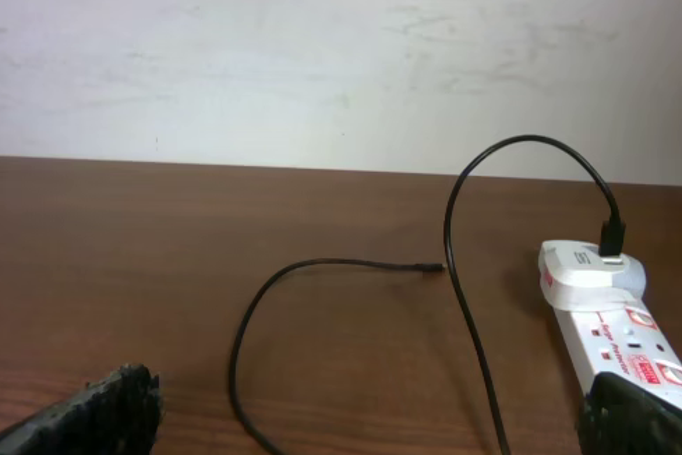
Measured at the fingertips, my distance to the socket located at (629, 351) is 0.272 m.
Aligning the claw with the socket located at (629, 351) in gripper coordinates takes 0.170 m right and 0.130 m down.
